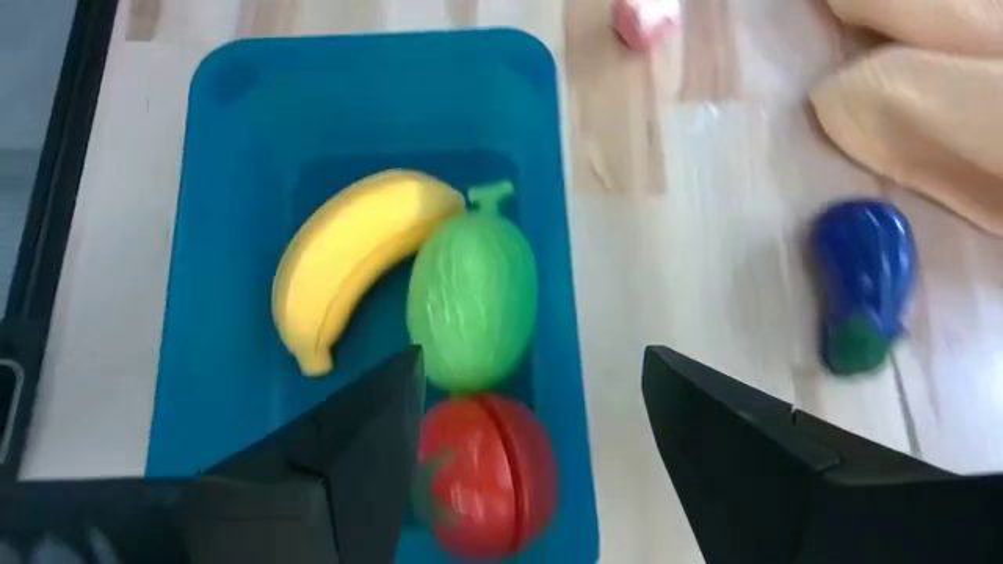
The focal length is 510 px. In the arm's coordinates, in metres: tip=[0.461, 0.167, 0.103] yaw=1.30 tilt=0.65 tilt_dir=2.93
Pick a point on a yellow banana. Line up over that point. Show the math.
Yellow banana: pixel (353, 257)
Spot straight below the gripper: (539, 390)
Offset right in the image ≈ -0.069 m
Offset up in the image ≈ 0.049 m
Image right, in the arm's axes = (cos(yaw), sin(yaw)) = (cos(1.30), sin(1.30)) = (0.267, 0.964)
Image up, in the arm's axes = (-sin(yaw), cos(yaw)) = (-0.964, 0.267)
Move = offset right × image right + offset up × image up = -0.069 × (0.267, 0.964) + 0.049 × (-0.964, 0.267) = (-0.066, -0.053) m
Goal = tip + move = (0.461, 0.167) + (-0.066, -0.053) = (0.395, 0.114) m
Distance to move = √((-0.066)² + (-0.053)²) = 0.085 m
Already lined up (within 0.02 m)? 0.085 ≥ 0.02, so no
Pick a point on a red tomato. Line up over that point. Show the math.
Red tomato: pixel (489, 467)
Spot straight below the gripper: (539, 390)
Offset right in the image ≈ -0.016 m
Offset up in the image ≈ -0.023 m
Image right, in the arm's axes = (cos(yaw), sin(yaw)) = (cos(1.30), sin(1.30)) = (0.267, 0.964)
Image up, in the arm's axes = (-sin(yaw), cos(yaw)) = (-0.964, 0.267)
Move = offset right × image right + offset up × image up = -0.016 × (0.267, 0.964) + (-0.023) × (-0.964, 0.267) = (0.018, -0.022) m
Goal = tip + move = (0.461, 0.167) + (0.018, -0.022) = (0.479, 0.145) m
Distance to move = √(0.018² + (-0.022)²) = 0.028 m
Already lined up (within 0.02 m)? 0.028 ≥ 0.02, so no
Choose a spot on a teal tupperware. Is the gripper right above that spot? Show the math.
Teal tupperware: pixel (235, 187)
Spot straight below the gripper: (539, 390)
Offset right in the image ≈ -0.113 m
Offset up in the image ≈ 0.075 m
Image right, in the arm's axes = (cos(yaw), sin(yaw)) = (cos(1.30), sin(1.30)) = (0.267, 0.964)
Image up, in the arm's axes = (-sin(yaw), cos(yaw)) = (-0.964, 0.267)
Move = offset right × image right + offset up × image up = -0.113 × (0.267, 0.964) + 0.075 × (-0.964, 0.267) = (-0.102, -0.089) m
Goal = tip + move = (0.461, 0.167) + (-0.102, -0.089) = (0.359, 0.078) m
Distance to move = √((-0.102)² + (-0.089)²) = 0.135 m
Lined up (within 0.02 m)? 0.135 ≥ 0.02, so no
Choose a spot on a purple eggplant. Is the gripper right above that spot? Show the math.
Purple eggplant: pixel (862, 282)
Spot straight below the gripper: (539, 390)
Offset right in the image ≈ 0.128 m
Offset up in the image ≈ 0.043 m
Image right, in the arm's axes = (cos(yaw), sin(yaw)) = (cos(1.30), sin(1.30)) = (0.267, 0.964)
Image up, in the arm's axes = (-sin(yaw), cos(yaw)) = (-0.964, 0.267)
Move = offset right × image right + offset up × image up = 0.128 × (0.267, 0.964) + 0.043 × (-0.964, 0.267) = (-0.007, 0.135) m
Goal = tip + move = (0.461, 0.167) + (-0.007, 0.135) = (0.454, 0.302) m
Distance to move = √((-0.007)² + 0.135²) = 0.135 m
Lined up (within 0.02 m)? 0.135 ≥ 0.02, so no
